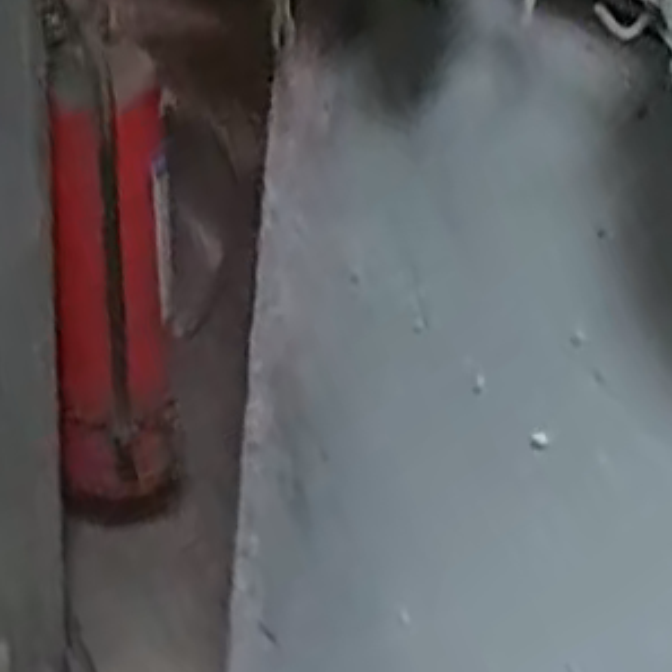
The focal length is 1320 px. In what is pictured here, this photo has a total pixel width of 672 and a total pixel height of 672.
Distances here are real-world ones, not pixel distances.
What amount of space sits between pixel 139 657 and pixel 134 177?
0.586 m

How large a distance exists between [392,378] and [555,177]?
173mm

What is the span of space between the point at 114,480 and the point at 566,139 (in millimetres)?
1088

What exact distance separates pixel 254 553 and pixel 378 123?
1.074ft

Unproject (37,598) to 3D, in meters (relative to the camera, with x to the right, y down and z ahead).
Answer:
(-0.350, 0.307, 1.536)

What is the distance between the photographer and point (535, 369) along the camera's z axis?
1.846ft

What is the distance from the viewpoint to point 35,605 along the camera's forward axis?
153.6 cm

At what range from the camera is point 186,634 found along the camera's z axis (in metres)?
1.561

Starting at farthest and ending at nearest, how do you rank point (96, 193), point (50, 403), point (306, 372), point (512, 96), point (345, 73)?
1. point (50, 403)
2. point (96, 193)
3. point (306, 372)
4. point (345, 73)
5. point (512, 96)

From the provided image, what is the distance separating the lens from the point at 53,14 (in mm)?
1258

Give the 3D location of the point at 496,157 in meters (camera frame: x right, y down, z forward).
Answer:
(0.067, -0.074, 0.550)

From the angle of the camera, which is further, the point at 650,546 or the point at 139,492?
the point at 139,492

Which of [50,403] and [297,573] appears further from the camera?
[50,403]

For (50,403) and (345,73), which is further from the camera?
(50,403)

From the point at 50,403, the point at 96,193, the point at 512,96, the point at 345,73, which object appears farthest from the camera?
the point at 50,403

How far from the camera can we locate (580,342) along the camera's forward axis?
535 millimetres

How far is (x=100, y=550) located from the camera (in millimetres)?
1544

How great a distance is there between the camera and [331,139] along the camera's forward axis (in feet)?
2.174

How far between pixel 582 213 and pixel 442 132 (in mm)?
95

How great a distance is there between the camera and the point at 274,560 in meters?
0.819

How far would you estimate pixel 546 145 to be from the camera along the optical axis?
52.5 cm

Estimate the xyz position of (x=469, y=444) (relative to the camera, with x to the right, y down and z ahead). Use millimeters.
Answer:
(62, 51, 618)

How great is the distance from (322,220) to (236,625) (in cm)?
32.5
